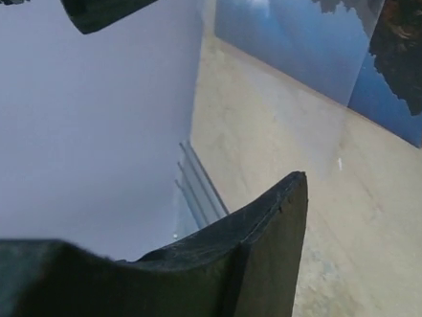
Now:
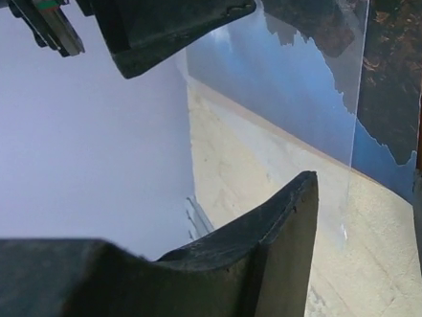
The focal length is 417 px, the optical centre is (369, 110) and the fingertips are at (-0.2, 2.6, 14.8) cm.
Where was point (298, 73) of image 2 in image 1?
[333, 37]
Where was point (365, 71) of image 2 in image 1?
[398, 38]
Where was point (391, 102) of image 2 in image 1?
[417, 65]
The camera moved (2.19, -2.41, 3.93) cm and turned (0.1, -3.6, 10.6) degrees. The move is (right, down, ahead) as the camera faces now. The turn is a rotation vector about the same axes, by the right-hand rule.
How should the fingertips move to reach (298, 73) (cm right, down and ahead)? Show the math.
Same point in image 1: (333, 37)
Lens distortion: small
With the camera's turn undone = (333, 37) rotated by (-0.1, 3.6, -10.6) degrees = (346, 43)
Parallax in x = 346 - 298 = 48 px
Pixels from centre = 346 - 369 = -23 px
Depth = (focal length · move right - pixels from centre · move ahead) / parallax = (417 · 2.19 - (-23) · 3.93) / 48 = (913.23 - (-90.39)) / 48 = 1003.62 / 48 = 20.9 cm
Right of the camera = (x - centre x) · depth / focal length = (298 - 369) · 20.9 / 417 = -3.6 cm
Down from the camera = (y - centre y) · depth / focal length = (73 - 110) · 20.9 / 417 = -1.9 cm
Offset = (right, down, depth) - fingertips = (-3.6, -1.9, 20.9) - (-0.2, 2.6, 14.8) = (-3.4, -4.5, 6.1) cm
Between the fingers? no
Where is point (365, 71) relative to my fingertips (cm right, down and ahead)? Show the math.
Same point in image 1: (398, 38)
Lens distortion: small
With the camera's turn undone = (398, 38) rotated by (-0.1, 3.6, -10.6) degrees = (411, 32)
Parallax in x = 411 - 365 = 46 px
Pixels from centre = 411 - 369 = 42 px
Depth = (focal length · move right - pixels from centre · move ahead) / parallax = (417 · 2.19 - 42 · 3.93) / 46 = (913.23 - 165.06) / 46 = 748.17 / 46 = 16.3 cm
Right of the camera = (x - centre x) · depth / focal length = (365 - 369) · 16.3 / 417 = -0.2 cm
Down from the camera = (y - centre y) · depth / focal length = (71 - 110) · 16.3 / 417 = -1.5 cm
Offset = (right, down, depth) - fingertips = (-0.2, -1.5, 16.3) - (-0.2, 2.6, 14.8) = (0.0, -4.1, 1.5) cm
Between the fingers? no
